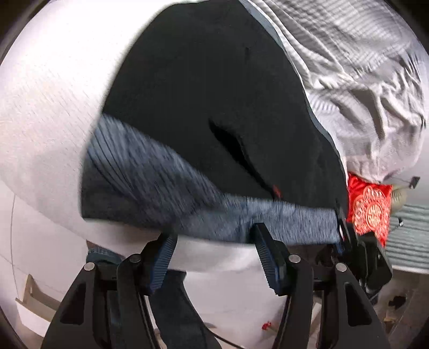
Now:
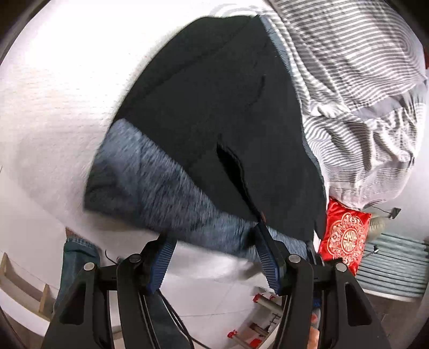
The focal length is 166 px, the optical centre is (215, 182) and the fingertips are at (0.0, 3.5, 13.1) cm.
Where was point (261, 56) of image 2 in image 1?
[248, 35]
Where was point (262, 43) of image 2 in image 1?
[247, 23]
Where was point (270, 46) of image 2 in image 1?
[255, 24]
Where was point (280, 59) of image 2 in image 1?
[268, 36]
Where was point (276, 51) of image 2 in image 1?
[262, 28]
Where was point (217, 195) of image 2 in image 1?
[220, 175]
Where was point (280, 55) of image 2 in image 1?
[268, 32]
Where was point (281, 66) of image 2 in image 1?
[272, 43]
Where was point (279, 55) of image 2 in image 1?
[267, 32]
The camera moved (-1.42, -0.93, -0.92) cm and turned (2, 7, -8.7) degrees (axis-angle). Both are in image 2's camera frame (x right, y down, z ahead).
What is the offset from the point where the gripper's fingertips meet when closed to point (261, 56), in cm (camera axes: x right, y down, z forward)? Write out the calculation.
In image 1: (248, 35)
Lens distortion: too large to triangulate
Depth ≈ 15.0 cm
Right of the camera ≈ 5.6 cm
Down from the camera ≈ -15.1 cm
From the fingertips = (right, down, depth) - fingertips = (5.6, -15.1, 15.0) - (0.0, 3.5, 13.1) = (5.6, -18.6, 1.9) cm
Would closing now pinch that exact spot? no
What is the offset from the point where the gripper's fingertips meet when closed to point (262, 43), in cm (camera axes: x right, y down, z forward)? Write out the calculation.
In image 1: (247, 23)
Lens distortion: too large to triangulate
Depth ≈ 15.3 cm
Right of the camera ≈ 6.3 cm
Down from the camera ≈ -18.2 cm
From the fingertips = (right, down, depth) - fingertips = (6.3, -18.2, 15.3) - (0.0, 3.5, 13.1) = (6.3, -21.7, 2.2) cm
Would closing now pinch that exact spot? no
